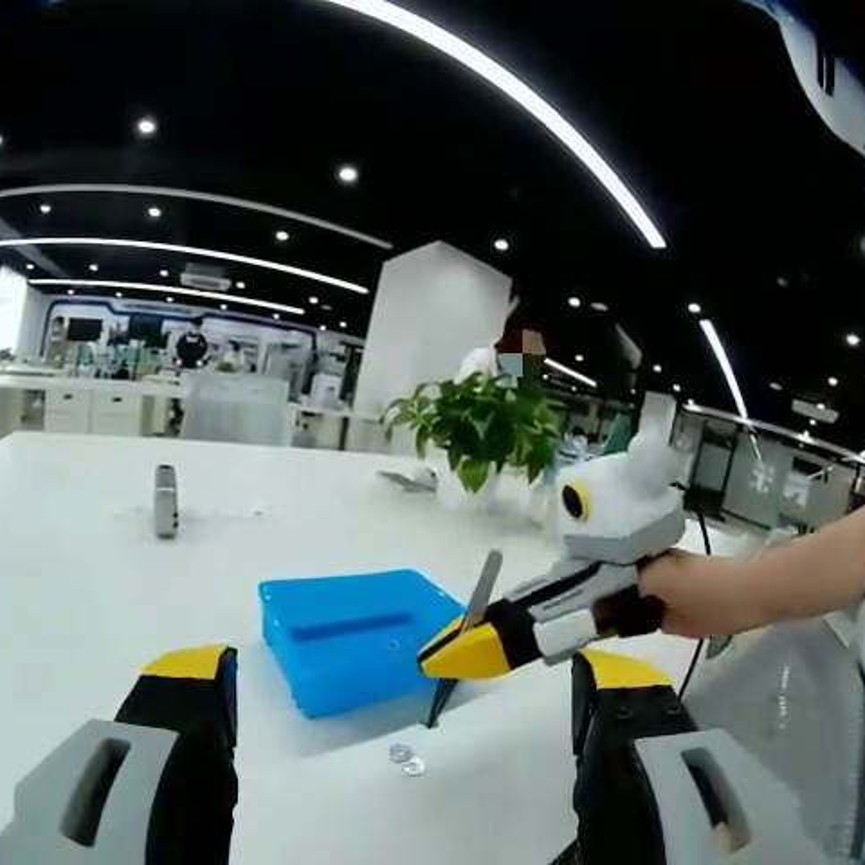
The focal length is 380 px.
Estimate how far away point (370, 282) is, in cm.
468.8
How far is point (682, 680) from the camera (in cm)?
29.9
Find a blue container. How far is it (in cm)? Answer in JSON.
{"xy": [345, 638], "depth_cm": 31.8}
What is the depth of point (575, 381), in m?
4.58
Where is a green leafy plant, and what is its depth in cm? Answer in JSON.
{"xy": [498, 422], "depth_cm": 74.6}
